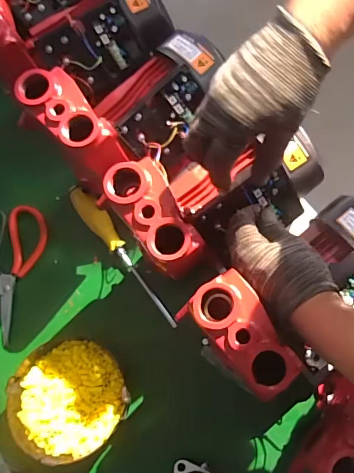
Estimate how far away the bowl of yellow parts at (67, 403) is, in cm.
53.0
